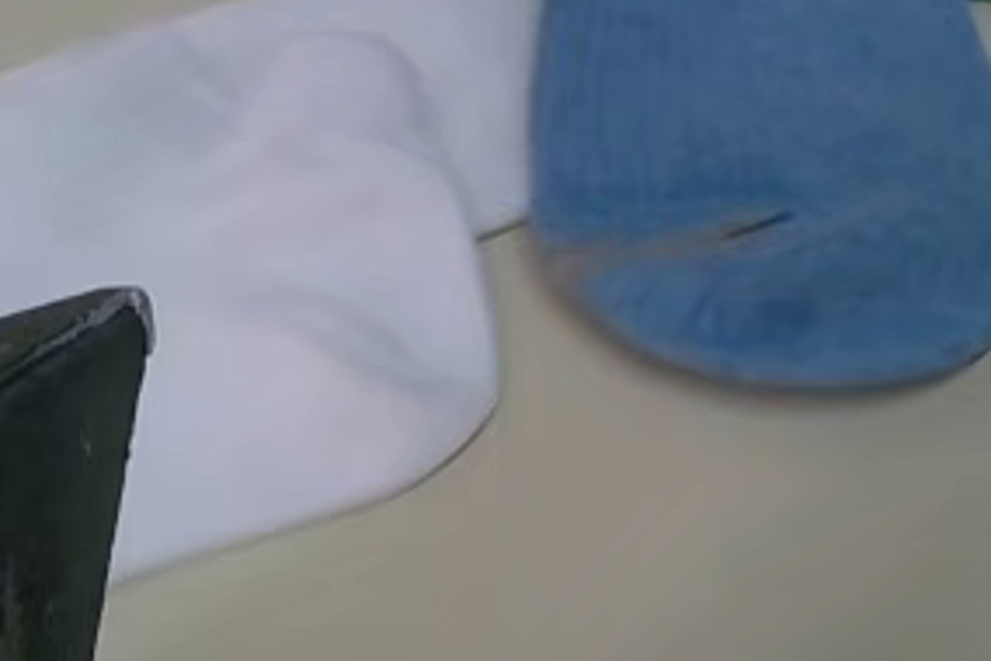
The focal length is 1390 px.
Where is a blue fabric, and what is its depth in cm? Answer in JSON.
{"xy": [787, 179], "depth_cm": 22.2}
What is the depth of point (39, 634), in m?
0.077
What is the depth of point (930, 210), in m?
0.216
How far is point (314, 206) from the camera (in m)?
0.213
